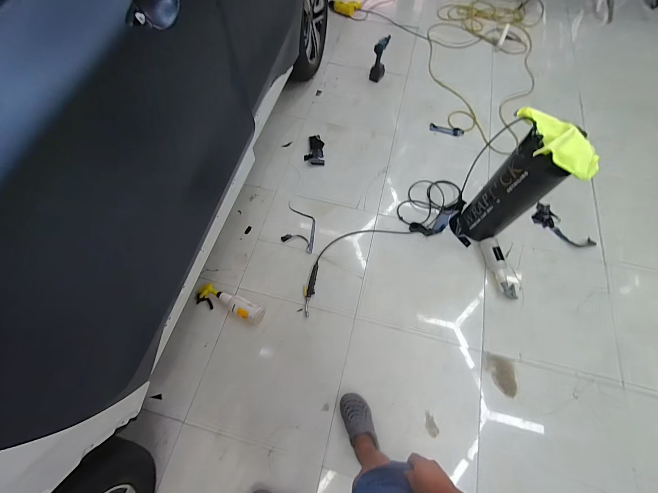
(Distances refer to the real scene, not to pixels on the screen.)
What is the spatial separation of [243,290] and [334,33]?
2139 mm

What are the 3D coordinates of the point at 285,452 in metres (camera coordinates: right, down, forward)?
(-0.180, 0.847, 1.140)

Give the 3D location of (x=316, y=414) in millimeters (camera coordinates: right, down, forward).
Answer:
(-54, 720, 1188)

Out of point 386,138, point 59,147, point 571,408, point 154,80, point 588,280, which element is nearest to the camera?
point 59,147

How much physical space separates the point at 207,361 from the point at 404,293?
0.992 m

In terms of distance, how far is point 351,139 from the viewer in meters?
1.806

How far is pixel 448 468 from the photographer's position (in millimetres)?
1090

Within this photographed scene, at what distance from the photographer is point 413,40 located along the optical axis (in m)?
2.182

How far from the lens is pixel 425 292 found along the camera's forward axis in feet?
4.728

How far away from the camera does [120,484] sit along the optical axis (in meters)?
0.876

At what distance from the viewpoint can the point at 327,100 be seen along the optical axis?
1927 mm

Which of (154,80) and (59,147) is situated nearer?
(59,147)

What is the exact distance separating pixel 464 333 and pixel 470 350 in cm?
8.1

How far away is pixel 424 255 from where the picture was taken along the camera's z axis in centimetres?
150.1

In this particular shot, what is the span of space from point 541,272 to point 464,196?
1.828 ft

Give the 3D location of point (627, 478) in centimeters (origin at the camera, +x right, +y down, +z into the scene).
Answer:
(116.3, 90.2, 108.1)

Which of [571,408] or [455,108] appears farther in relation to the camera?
[455,108]

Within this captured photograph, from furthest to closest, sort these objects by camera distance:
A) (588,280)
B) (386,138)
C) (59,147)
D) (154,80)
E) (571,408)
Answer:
(386,138) → (588,280) → (571,408) → (154,80) → (59,147)

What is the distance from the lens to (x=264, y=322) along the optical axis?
133.7 centimetres

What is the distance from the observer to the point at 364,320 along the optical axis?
1336 mm

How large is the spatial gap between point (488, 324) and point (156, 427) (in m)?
1.552

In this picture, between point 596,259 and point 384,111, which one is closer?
point 596,259

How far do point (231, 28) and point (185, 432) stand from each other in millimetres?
1509
